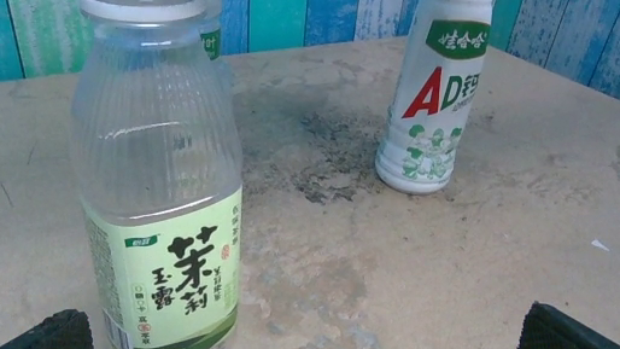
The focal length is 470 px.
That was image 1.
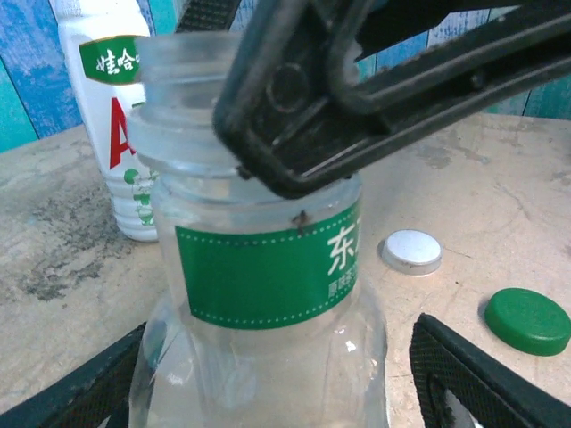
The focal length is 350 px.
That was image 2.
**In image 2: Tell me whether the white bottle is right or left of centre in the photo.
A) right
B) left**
B

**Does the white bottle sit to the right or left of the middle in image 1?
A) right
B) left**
A

